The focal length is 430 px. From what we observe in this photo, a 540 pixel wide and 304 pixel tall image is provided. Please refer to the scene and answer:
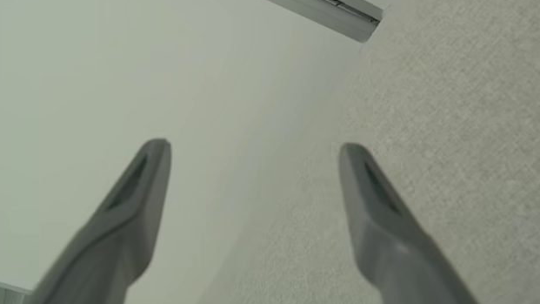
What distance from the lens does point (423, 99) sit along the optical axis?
0.26 m

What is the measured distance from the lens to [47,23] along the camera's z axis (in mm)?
665

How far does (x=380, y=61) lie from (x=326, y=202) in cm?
12.4

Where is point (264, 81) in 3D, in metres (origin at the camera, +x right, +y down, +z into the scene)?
(-0.010, -0.124, 0.734)

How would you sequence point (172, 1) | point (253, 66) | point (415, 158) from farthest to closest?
point (253, 66) → point (172, 1) → point (415, 158)

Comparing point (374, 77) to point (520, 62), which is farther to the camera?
point (374, 77)

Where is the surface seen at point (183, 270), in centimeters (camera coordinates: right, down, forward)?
(-21.8, 29.3, 106.2)

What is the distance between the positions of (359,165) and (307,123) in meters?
0.69

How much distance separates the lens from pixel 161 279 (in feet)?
3.54

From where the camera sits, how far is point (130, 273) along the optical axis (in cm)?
8.0

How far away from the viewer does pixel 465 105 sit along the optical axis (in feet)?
0.74

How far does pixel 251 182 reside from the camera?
881 millimetres

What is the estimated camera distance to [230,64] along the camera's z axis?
714 mm

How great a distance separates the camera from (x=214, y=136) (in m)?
0.81

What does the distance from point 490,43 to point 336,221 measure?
5.96 inches

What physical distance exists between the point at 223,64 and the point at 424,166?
1.729 ft

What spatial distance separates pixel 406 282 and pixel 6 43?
0.80 meters

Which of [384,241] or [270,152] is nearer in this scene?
[384,241]

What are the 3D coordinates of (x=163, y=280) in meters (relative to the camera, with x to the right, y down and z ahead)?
(-0.272, 0.327, 1.087)

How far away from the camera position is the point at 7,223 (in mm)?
951

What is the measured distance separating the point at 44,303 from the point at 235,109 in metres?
0.71

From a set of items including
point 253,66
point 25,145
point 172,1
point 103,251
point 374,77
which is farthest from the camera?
point 25,145

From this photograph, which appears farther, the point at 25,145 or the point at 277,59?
the point at 25,145
